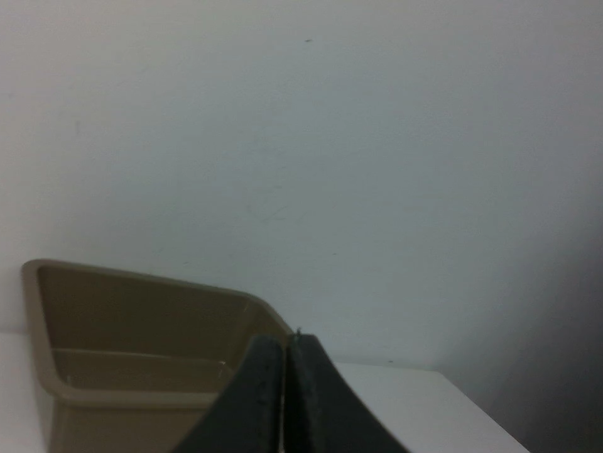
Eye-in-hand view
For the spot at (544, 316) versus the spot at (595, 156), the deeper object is the spot at (544, 316).
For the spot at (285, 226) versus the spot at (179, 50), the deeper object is the spot at (285, 226).
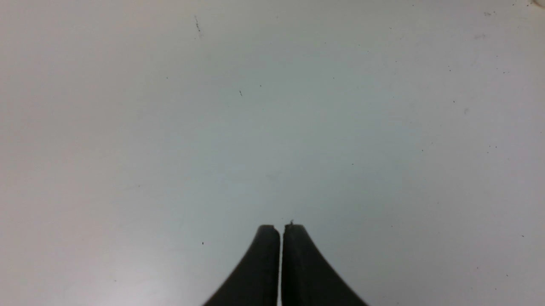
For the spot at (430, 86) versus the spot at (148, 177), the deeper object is the spot at (430, 86).
